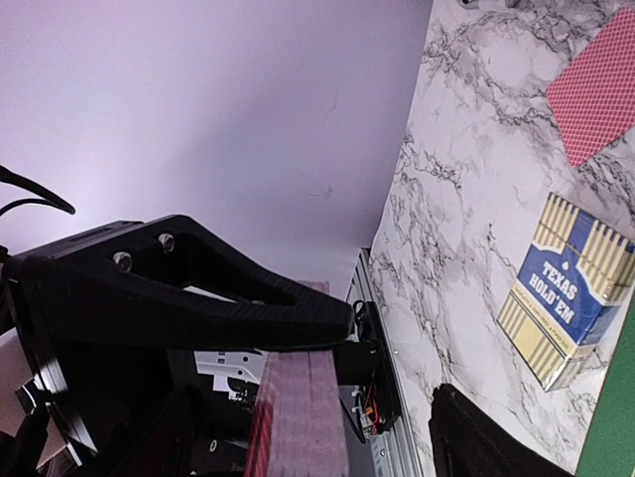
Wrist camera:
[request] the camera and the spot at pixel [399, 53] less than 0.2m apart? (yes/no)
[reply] no
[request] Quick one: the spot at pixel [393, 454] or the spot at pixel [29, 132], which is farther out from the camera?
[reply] spot at pixel [29, 132]
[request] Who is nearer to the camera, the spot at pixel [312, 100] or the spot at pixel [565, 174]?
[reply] spot at pixel [565, 174]
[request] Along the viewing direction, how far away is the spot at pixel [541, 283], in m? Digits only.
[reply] 0.159
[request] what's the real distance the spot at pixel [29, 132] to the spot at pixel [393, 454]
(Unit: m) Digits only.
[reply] 0.752
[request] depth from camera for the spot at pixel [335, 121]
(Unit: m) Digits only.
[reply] 0.481
